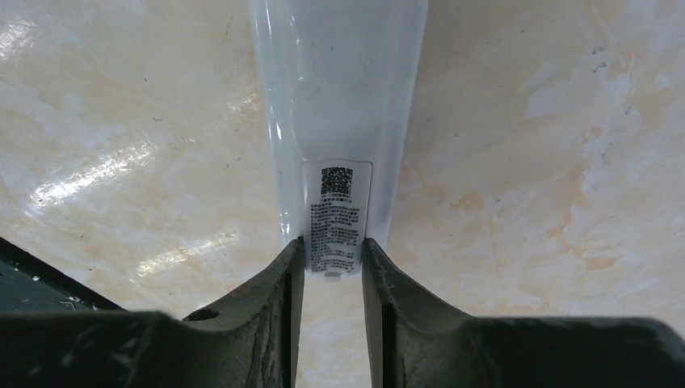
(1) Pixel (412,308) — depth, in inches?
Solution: approx. 3.0in
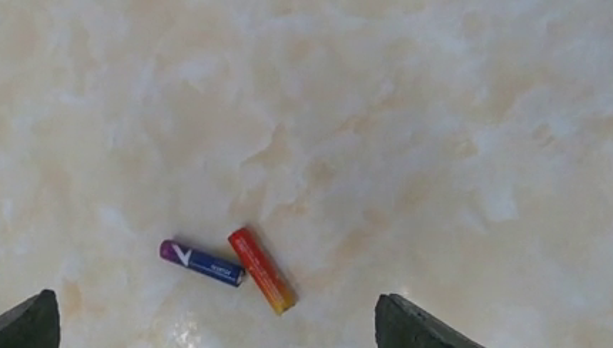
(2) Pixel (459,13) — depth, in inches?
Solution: approx. 10.4in
